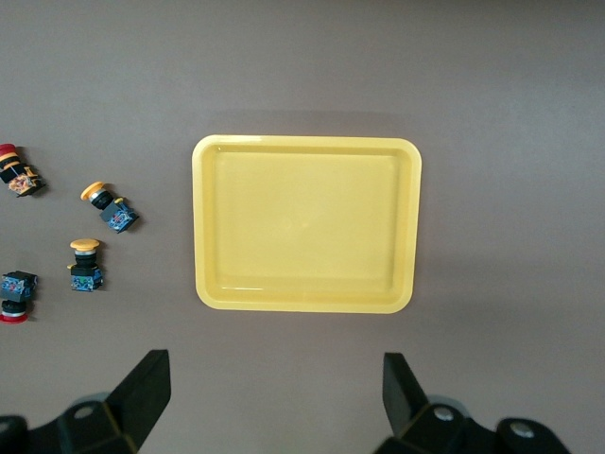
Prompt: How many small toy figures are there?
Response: There are four small toy figures.

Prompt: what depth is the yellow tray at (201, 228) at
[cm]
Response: 55 cm

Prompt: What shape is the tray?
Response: Rectangle with rounded corners

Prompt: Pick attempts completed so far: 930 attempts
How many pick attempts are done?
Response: 930 pick attempts have been completed.

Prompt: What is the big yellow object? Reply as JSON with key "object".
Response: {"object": "tray"}

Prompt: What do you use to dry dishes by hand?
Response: A dish towel

